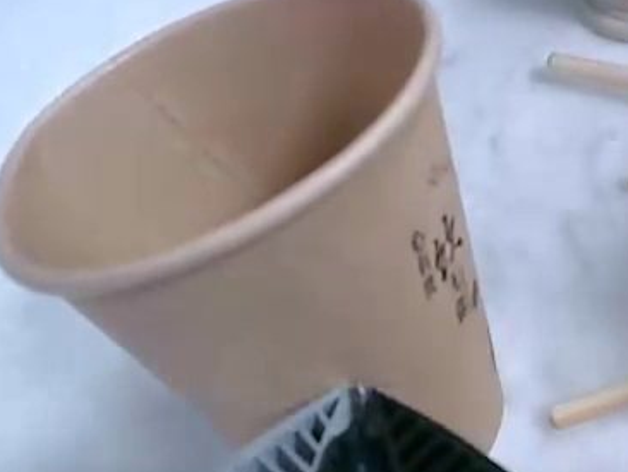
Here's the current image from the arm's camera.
Give me the depth of the point at 21,67. (in mm) Digits only.

232

Range to the point at 587,438? (in mm) Digits only.

154

What's the distance from my viewpoint to the point at 481,117? (in mm) Digits only.

186

Work out how far the point at 472,59 is from the camera's viewpoint. (in mm) Digits only.

192

What is the Euclidean distance between the point at 587,438 and the point at 21,67? (in mm) Digits only.

182

